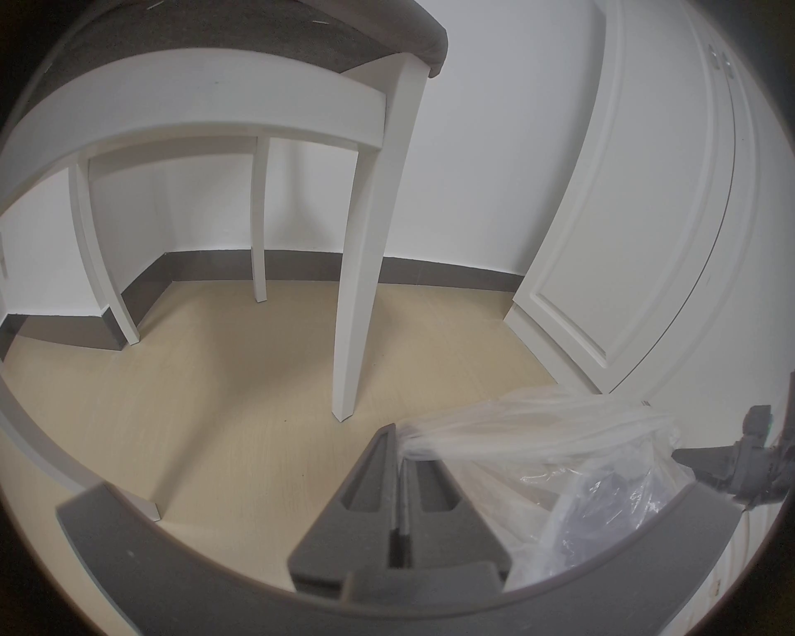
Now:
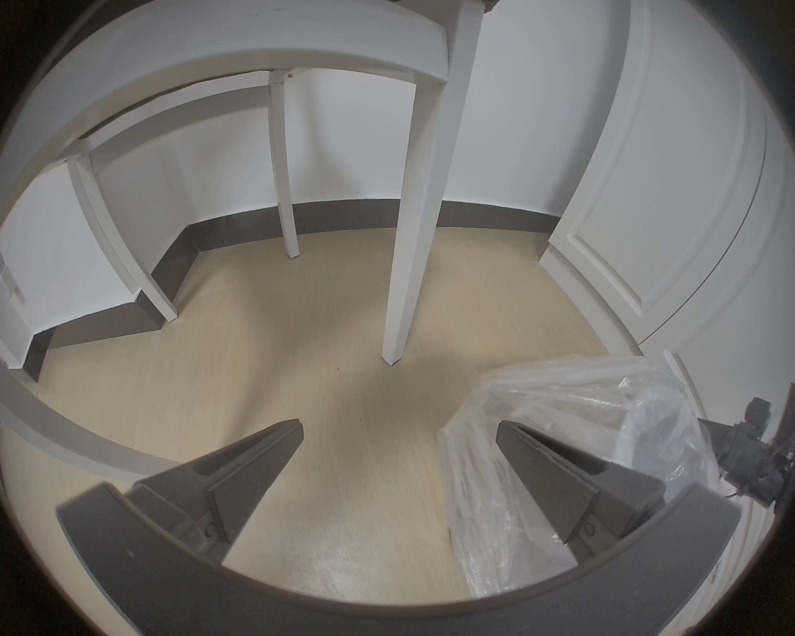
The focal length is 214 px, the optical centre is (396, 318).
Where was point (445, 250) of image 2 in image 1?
[411, 308]
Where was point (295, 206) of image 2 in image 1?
[267, 252]
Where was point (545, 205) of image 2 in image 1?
[513, 266]
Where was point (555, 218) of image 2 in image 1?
[521, 277]
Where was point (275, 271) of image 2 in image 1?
[240, 313]
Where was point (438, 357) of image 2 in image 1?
[391, 415]
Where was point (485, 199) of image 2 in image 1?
[453, 260]
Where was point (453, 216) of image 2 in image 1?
[421, 275]
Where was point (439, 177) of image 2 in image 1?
[378, 236]
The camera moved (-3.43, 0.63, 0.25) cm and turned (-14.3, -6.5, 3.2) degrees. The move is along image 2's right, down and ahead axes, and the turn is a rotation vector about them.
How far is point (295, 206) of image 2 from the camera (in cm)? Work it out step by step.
Match in image 1: (267, 252)
Lens distortion: too large to triangulate
Depth ≈ 49.4 cm
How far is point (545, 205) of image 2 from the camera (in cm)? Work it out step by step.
Match in image 1: (513, 266)
Lens distortion: too large to triangulate
Depth ≈ 68.9 cm
